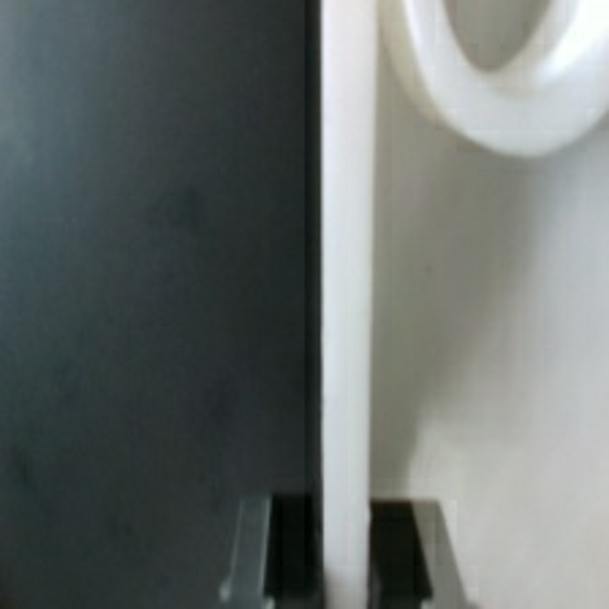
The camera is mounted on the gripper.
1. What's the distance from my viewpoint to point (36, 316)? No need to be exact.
approximately 114 millimetres
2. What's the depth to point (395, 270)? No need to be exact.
approximately 81 millimetres
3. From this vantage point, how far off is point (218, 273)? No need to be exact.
approximately 108 millimetres
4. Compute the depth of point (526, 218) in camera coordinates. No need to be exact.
approximately 79 millimetres
